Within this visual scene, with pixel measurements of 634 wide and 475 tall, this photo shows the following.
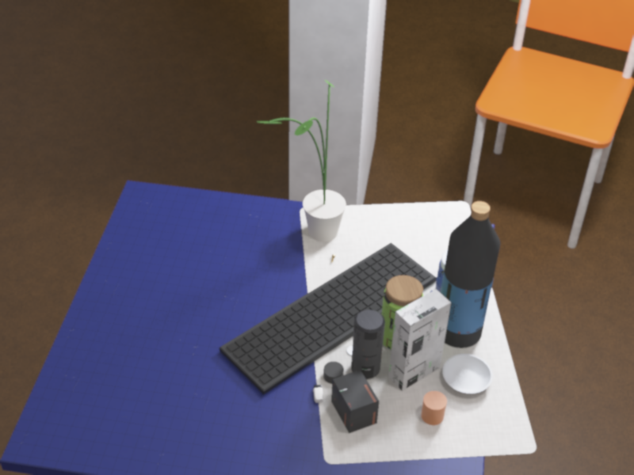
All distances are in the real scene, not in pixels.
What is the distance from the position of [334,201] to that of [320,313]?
25.9cm

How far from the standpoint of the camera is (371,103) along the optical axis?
10.837 feet

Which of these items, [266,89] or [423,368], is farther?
[266,89]

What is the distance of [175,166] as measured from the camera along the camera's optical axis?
368.5 centimetres

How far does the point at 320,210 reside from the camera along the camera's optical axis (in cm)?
200.3

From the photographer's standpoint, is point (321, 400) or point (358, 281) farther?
point (358, 281)

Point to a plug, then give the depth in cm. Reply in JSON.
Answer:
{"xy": [318, 393], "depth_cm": 175.5}

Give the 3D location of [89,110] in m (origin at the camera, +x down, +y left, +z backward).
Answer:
(-0.497, 0.891, -3.921)

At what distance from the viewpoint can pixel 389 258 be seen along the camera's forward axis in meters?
1.994

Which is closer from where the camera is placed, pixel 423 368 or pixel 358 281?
pixel 423 368

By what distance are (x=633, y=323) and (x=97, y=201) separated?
1.859 m

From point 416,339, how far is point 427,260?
0.348 metres

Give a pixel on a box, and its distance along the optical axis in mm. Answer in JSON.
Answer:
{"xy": [354, 400], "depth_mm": 1680}

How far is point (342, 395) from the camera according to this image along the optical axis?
66.45 inches

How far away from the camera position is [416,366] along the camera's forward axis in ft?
5.761

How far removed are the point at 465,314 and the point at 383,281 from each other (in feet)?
0.707

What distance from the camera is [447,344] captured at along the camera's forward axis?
185.7 cm

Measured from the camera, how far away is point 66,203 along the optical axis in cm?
352.8

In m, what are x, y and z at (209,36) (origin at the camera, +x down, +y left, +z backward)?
(-0.865, 0.463, -4.318)
